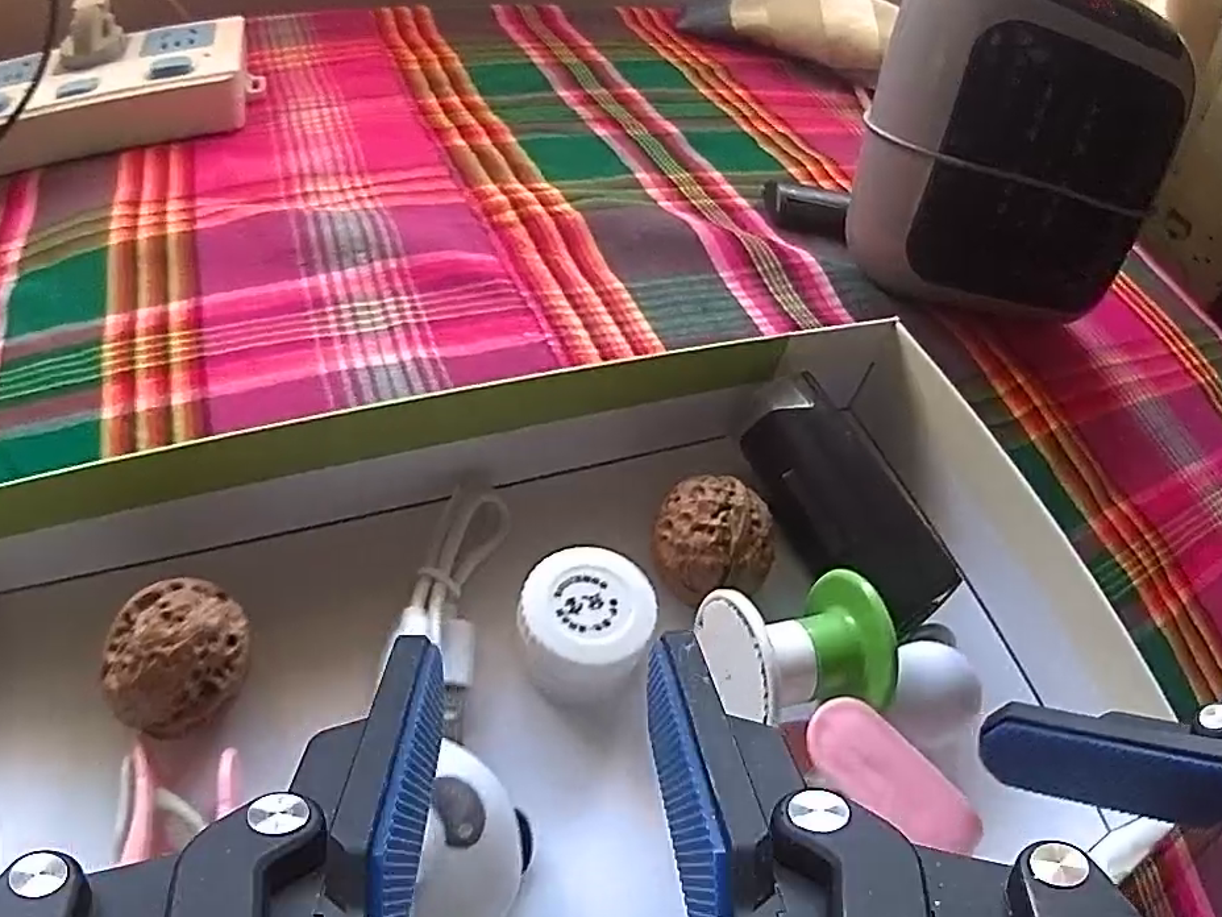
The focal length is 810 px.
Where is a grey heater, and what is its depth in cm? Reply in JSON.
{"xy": [1023, 162], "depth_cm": 21.5}
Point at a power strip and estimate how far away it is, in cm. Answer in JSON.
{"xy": [125, 113], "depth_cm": 27.2}
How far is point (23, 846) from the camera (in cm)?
12.2
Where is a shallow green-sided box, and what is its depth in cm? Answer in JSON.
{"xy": [332, 451], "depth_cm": 16.4}
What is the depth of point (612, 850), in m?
0.142
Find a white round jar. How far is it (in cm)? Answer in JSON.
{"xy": [587, 618], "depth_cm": 15.4}
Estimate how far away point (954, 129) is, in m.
0.212
